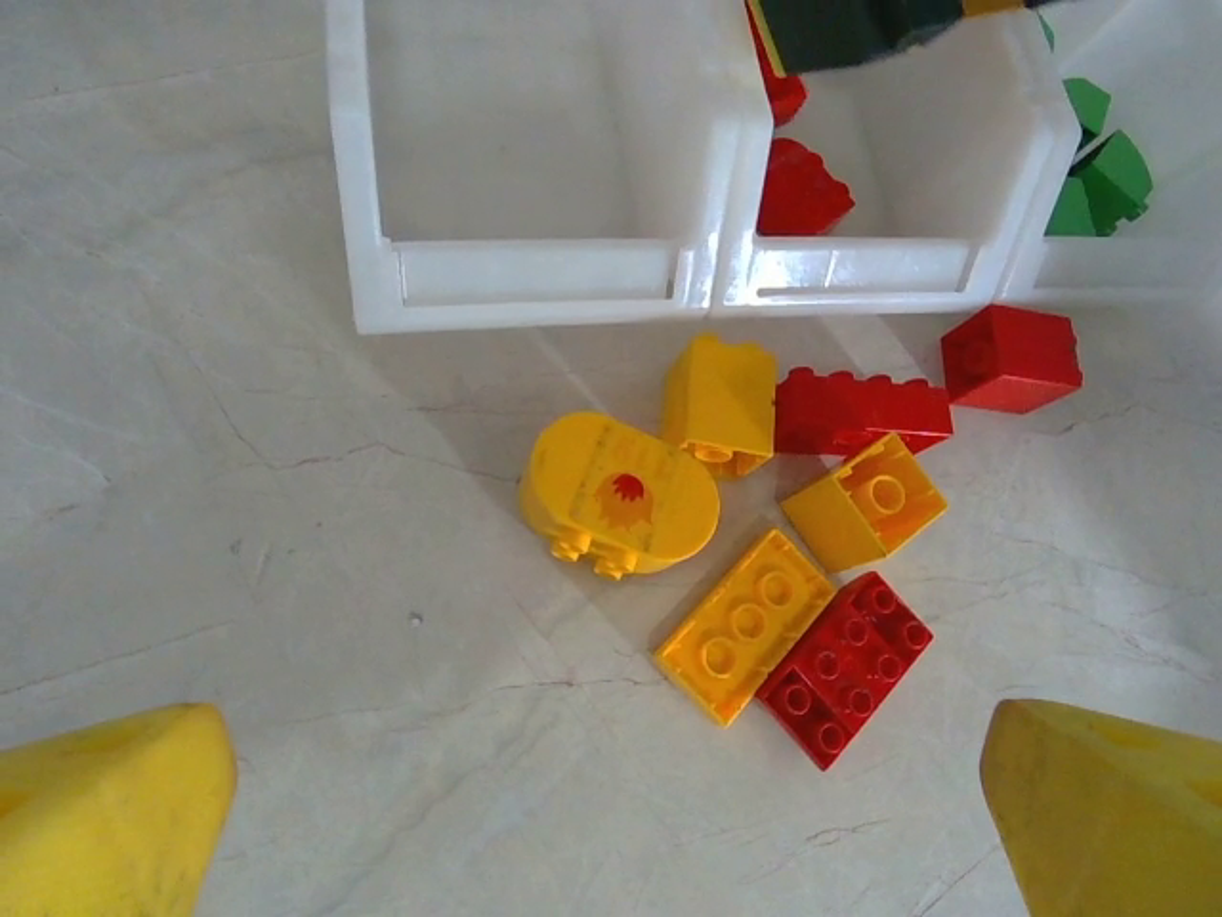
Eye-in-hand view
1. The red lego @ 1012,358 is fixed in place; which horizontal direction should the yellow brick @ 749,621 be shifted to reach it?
Right
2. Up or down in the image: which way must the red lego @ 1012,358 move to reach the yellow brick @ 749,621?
Down
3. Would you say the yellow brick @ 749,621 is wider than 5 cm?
No
